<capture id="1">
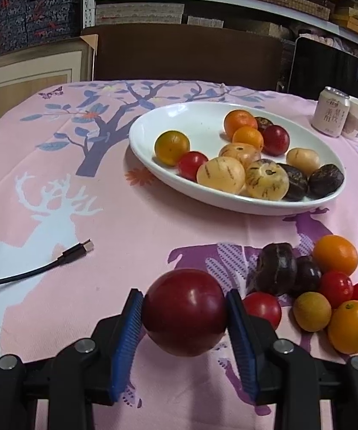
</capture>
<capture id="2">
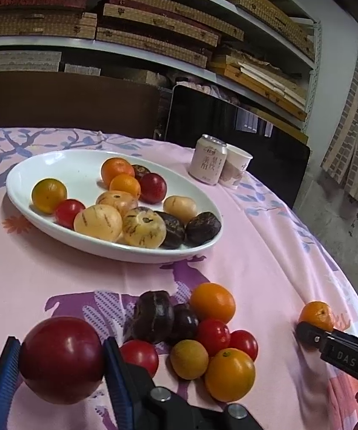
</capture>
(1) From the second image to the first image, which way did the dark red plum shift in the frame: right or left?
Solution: Right
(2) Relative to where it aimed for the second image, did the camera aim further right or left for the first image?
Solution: Left
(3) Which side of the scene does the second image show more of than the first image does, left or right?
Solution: Right
